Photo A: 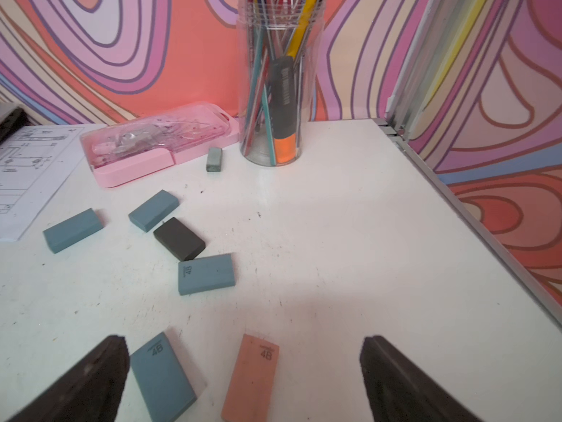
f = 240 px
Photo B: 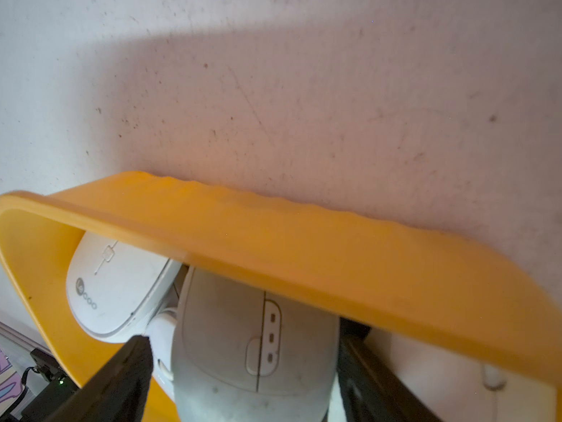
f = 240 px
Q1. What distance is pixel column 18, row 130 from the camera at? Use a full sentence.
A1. The distance between the camera and pixel column 18, row 130 comes out to 15.9cm.

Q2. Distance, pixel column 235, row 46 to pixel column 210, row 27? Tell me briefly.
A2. Straight-line distance, pixel column 235, row 46 to pixel column 210, row 27: 1.3cm.

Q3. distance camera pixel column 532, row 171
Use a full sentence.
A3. From the viewpoint of this photo, pixel column 532, row 171 is 9.6cm away.

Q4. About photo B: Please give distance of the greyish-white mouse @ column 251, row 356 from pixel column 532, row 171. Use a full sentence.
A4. The segment joining the greyish-white mouse @ column 251, row 356 and pixel column 532, row 171 has a length of 11.6cm.

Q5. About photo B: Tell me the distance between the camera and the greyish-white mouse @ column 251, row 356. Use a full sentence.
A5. Along the camera's viewing axis, the greyish-white mouse @ column 251, row 356 is 8.3cm out.

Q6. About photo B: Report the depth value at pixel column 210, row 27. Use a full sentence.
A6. The photo places pixel column 210, row 27 at a depth of 9.9cm.

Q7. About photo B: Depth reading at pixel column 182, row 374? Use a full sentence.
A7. In camera coordinates, pixel column 182, row 374 has a depth of 8.3cm.

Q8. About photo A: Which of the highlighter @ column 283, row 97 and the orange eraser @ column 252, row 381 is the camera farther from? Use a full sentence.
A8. Out of the highlighter @ column 283, row 97 and the orange eraser @ column 252, row 381, the one further from the camera is the highlighter.

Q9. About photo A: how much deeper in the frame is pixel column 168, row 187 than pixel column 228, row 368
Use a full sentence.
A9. The depth of pixel column 168, row 187 exceeds that of pixel column 228, row 368 by 11.3cm.

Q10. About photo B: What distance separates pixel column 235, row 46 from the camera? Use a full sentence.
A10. The distance between the camera and pixel column 235, row 46 comes out to 10.0cm.

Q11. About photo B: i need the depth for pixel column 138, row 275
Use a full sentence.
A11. Measured from the camera, pixel column 138, row 275 is 11.9cm away.

